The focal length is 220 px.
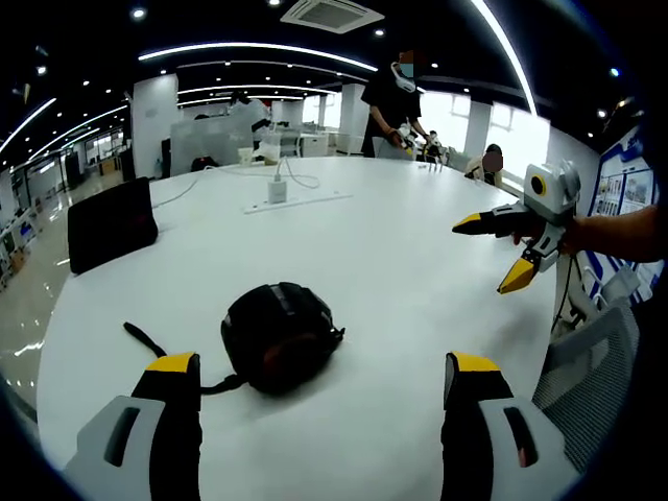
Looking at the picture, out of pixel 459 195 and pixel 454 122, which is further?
pixel 454 122

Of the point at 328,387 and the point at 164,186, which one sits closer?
the point at 328,387

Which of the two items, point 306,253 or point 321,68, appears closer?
point 306,253

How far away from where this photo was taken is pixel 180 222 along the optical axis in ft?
1.40

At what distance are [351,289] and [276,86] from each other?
6.95m

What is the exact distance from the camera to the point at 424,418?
149mm

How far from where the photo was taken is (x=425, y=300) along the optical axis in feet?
0.93

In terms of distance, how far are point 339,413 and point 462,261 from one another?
0.36 metres

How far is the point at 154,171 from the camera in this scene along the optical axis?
3602 mm

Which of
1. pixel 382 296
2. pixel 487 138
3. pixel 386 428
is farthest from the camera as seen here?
pixel 487 138

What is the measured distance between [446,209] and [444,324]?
52.0cm

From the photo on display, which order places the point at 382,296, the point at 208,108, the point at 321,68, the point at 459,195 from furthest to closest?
the point at 208,108, the point at 321,68, the point at 459,195, the point at 382,296

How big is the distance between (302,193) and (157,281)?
45.6cm

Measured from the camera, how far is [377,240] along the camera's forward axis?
0.42m

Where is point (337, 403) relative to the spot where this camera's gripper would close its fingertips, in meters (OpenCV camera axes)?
(0.005, 0.075, 0.050)

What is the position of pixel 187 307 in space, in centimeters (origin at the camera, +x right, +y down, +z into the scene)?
(-18.2, 6.8, 23.7)

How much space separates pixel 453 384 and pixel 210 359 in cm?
21.6

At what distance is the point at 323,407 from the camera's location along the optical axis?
0.16 metres

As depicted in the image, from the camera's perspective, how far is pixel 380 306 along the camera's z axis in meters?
0.27

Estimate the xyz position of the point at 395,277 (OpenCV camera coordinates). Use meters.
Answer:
(0.102, 0.034, 0.325)

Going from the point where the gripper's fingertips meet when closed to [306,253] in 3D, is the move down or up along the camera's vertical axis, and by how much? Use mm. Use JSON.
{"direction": "up", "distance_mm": 61}

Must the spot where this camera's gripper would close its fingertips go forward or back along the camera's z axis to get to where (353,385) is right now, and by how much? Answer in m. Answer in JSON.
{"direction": "forward", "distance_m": 0.066}

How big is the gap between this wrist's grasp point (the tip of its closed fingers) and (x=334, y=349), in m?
0.10

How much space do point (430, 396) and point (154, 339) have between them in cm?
31.0

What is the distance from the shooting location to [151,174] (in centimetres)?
356.1

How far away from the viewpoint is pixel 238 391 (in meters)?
0.16

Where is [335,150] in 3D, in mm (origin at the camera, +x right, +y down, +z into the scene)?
(197, -2790, 5463)
